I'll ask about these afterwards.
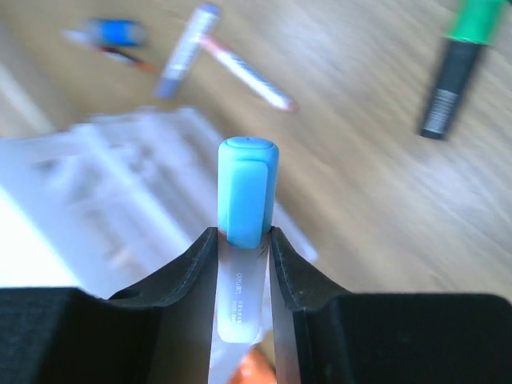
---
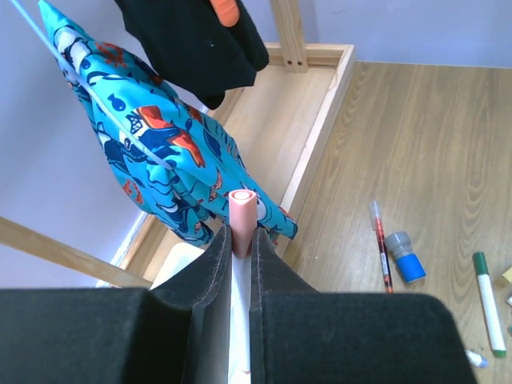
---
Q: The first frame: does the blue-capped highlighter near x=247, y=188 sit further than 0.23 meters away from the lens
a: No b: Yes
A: a
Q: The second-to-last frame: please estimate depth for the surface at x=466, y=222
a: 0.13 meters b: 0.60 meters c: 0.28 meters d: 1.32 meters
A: c
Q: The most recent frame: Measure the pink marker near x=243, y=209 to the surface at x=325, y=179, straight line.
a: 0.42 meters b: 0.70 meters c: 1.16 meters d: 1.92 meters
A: a
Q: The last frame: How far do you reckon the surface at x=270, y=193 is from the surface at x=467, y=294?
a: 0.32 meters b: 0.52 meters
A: a
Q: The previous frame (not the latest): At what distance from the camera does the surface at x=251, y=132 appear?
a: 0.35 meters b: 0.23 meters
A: a
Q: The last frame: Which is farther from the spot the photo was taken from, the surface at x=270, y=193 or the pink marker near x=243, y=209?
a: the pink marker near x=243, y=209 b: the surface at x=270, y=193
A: b
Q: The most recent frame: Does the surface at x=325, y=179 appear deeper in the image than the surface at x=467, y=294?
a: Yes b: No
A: a
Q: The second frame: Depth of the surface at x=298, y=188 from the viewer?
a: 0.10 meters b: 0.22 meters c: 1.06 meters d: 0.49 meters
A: d
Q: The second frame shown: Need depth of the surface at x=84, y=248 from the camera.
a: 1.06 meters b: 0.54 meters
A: b
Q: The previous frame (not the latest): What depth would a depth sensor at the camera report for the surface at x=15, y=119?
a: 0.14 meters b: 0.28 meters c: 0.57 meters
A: c
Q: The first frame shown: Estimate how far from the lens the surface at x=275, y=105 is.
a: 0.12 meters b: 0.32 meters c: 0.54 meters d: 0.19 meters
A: b
